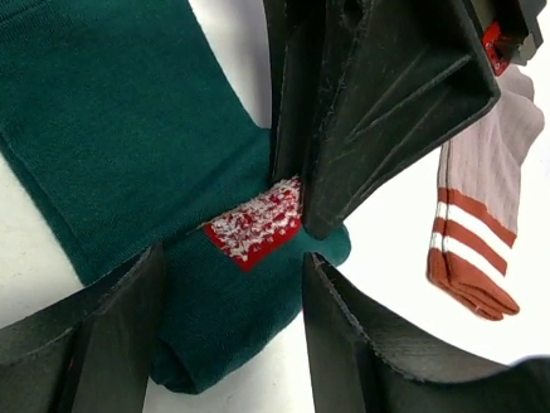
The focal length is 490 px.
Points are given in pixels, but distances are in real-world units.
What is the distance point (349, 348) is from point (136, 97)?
4.48 inches

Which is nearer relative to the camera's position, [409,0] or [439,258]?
[409,0]

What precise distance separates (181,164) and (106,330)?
0.276ft

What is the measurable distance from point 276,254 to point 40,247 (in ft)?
0.234

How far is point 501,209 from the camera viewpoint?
31.2 centimetres

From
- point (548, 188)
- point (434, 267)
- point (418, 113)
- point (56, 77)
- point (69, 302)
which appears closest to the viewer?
point (69, 302)

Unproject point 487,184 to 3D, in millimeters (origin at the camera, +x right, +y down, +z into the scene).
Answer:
(129, -13, 304)

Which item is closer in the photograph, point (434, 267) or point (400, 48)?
point (400, 48)

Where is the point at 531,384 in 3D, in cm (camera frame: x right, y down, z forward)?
(1.8, 1.3, 3.6)

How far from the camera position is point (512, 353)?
31.4 cm

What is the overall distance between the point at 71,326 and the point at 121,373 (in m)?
0.027

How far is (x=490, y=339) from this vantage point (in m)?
0.297

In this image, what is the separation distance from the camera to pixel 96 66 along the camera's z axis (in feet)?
0.497

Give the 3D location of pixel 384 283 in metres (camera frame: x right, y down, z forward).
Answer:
(0.052, 0.037, 0.240)

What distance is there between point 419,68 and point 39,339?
135mm

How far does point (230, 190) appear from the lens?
0.583ft

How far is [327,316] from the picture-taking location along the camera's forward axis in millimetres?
105

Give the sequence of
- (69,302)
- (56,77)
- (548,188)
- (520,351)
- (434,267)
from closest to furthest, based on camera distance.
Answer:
(69,302), (56,77), (434,267), (520,351), (548,188)

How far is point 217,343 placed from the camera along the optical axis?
0.148 m

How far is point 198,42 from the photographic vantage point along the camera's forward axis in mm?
178

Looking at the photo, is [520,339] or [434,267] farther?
[520,339]

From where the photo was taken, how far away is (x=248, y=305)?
15.4 centimetres

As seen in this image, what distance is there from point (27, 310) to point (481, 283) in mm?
228
